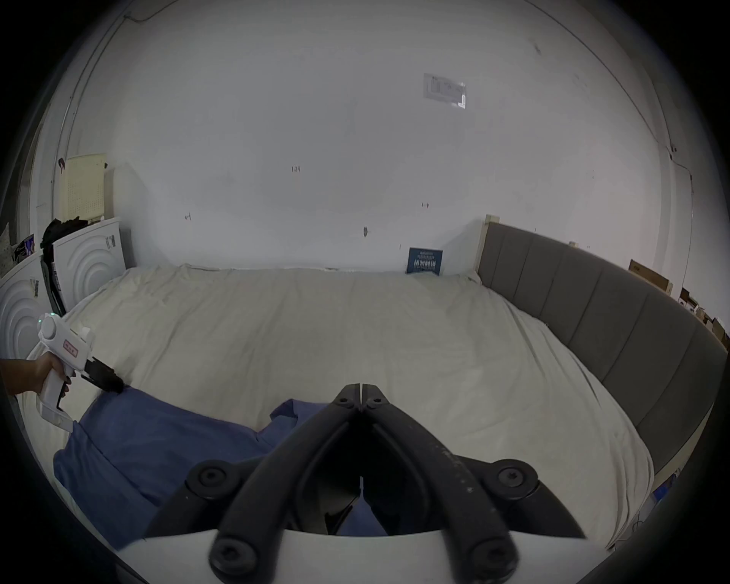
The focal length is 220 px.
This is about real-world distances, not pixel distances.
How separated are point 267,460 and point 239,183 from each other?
1148mm

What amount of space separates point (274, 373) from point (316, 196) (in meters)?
0.801

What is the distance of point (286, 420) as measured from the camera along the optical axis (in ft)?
0.907

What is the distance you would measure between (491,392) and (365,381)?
0.255m

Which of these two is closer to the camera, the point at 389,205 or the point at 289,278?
the point at 289,278

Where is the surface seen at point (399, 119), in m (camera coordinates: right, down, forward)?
(0.158, -0.796, 0.779)

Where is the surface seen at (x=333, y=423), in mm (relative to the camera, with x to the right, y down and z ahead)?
(-12, 50, 73)

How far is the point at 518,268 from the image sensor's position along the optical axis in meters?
0.682

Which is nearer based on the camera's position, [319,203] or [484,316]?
[484,316]

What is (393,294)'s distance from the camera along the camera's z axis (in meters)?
0.760

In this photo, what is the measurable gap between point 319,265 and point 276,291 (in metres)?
0.361

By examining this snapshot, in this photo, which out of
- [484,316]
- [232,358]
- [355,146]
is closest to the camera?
[232,358]

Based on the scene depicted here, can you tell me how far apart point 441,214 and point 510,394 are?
0.869 metres

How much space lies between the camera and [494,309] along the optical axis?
0.663m

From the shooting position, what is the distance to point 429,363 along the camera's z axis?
436 mm

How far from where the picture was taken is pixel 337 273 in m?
0.930

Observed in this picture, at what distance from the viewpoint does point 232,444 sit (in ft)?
0.738

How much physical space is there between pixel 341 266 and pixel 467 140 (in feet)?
2.996

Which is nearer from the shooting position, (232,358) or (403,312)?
(232,358)

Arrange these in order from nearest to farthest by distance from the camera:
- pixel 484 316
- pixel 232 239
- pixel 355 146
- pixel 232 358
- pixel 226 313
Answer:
pixel 232 358
pixel 226 313
pixel 484 316
pixel 355 146
pixel 232 239

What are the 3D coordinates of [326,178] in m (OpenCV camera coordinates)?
(-0.175, -0.517, 0.883)

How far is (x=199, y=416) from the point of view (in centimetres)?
24.7

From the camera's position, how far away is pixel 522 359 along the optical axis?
0.425m
